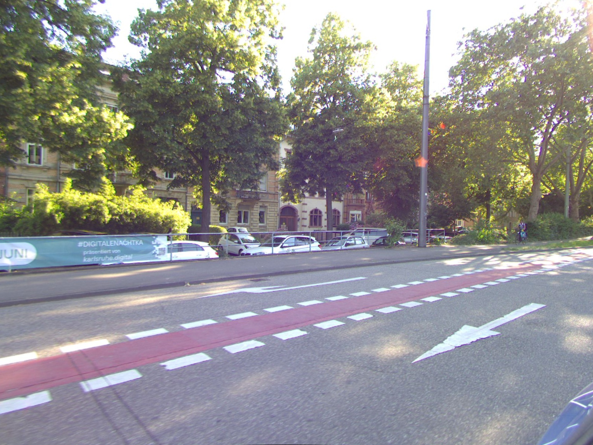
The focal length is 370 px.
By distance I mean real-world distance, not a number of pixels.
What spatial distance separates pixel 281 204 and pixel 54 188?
22624mm

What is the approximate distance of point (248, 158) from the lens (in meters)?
19.0

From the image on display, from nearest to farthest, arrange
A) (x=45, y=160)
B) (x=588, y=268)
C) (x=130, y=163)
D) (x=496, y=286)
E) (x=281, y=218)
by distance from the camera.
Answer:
(x=496, y=286) → (x=588, y=268) → (x=130, y=163) → (x=45, y=160) → (x=281, y=218)

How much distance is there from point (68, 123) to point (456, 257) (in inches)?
592

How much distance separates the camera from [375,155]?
2812 centimetres

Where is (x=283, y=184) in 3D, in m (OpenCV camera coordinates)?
(-1.13, -3.18, 32.16)

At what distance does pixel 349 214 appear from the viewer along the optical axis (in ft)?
167

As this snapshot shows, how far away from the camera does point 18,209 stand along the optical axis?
21260 millimetres

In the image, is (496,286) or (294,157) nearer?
(496,286)

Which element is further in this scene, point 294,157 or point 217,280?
point 294,157

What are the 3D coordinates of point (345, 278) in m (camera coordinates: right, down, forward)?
(1.28, 1.39, 9.64)

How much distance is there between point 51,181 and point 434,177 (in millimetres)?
31610

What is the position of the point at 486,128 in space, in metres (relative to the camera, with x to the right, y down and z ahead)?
(13.21, -6.27, 25.89)

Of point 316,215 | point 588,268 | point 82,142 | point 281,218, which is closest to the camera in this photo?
point 588,268

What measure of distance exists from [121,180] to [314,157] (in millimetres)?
16171

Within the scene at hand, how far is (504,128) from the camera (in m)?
29.2

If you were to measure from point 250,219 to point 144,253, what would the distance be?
96.1 feet

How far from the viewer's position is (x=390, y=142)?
86.6ft

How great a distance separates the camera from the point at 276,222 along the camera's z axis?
42328 millimetres

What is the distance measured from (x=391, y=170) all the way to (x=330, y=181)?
509 cm

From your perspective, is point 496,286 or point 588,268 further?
point 588,268

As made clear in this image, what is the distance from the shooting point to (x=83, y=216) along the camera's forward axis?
21.9 meters

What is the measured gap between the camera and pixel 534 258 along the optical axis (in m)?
15.1
